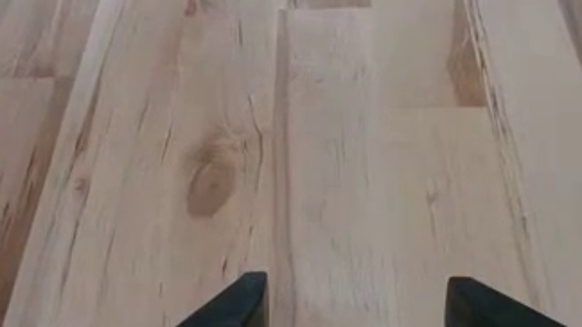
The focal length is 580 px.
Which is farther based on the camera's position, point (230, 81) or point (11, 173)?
point (230, 81)

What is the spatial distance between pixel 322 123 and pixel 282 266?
0.067 m

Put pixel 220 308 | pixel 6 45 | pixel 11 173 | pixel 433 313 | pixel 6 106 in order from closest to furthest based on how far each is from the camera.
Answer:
1. pixel 220 308
2. pixel 433 313
3. pixel 11 173
4. pixel 6 106
5. pixel 6 45

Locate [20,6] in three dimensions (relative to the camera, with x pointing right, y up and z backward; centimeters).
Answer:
(-13.4, 7.8, -29.7)

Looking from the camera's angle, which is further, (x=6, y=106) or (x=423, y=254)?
(x=6, y=106)

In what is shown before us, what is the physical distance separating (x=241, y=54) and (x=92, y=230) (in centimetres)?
10.4

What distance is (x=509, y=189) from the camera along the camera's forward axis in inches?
8.54

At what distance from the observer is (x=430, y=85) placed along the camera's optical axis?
0.252 m

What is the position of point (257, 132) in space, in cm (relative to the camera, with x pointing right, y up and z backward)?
(-1.3, 1.2, -23.9)

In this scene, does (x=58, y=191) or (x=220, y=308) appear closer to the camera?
(x=220, y=308)

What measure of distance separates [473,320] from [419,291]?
0.108 m

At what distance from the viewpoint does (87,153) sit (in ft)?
0.776

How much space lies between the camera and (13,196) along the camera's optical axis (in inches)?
8.85

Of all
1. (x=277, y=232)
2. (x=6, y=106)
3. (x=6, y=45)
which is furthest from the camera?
(x=6, y=45)

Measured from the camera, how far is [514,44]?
0.265m

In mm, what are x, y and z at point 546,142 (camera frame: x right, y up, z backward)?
(102, 8, -229)

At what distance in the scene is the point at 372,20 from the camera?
0.915ft

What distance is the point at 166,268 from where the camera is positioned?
20.3cm

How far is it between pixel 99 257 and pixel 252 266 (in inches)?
2.17

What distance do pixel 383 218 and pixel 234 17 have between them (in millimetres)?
130

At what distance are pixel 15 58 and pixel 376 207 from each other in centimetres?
18.1

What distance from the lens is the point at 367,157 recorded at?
0.229 meters

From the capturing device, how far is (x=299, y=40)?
0.272m
